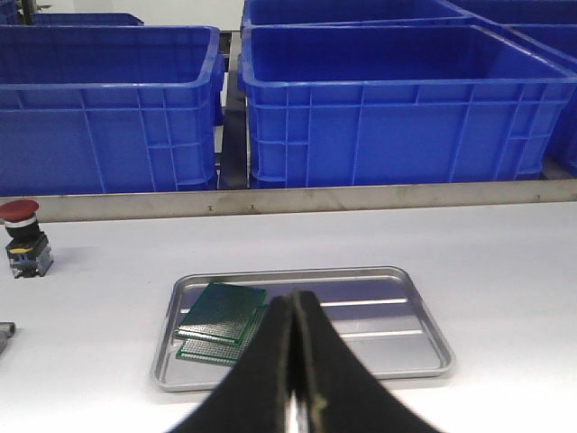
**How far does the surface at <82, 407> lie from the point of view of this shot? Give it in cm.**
31.9cm

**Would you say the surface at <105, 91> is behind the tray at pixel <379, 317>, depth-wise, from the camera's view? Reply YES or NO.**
YES

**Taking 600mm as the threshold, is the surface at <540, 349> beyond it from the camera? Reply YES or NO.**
NO

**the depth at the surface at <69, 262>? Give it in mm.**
490mm

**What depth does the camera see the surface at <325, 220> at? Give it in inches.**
22.6in

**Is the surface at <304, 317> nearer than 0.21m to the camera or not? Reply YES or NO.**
YES

